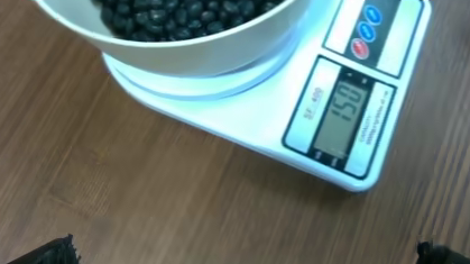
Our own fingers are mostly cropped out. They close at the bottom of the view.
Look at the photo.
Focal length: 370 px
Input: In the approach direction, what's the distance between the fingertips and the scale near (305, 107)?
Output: Roughly 14.3 cm
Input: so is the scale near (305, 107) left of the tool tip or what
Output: No
